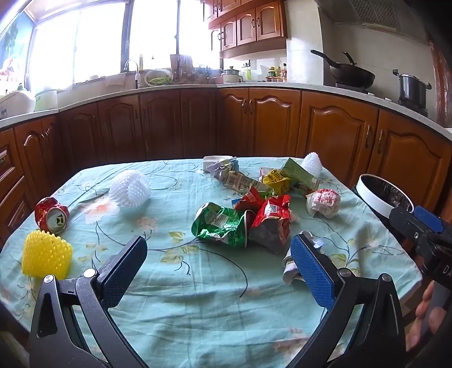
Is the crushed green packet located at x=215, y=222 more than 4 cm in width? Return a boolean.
True
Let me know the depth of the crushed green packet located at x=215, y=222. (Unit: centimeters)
About 23.7 cm
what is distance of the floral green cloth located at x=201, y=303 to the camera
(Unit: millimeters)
About 155 mm
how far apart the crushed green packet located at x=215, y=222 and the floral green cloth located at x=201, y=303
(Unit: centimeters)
About 11.2 cm
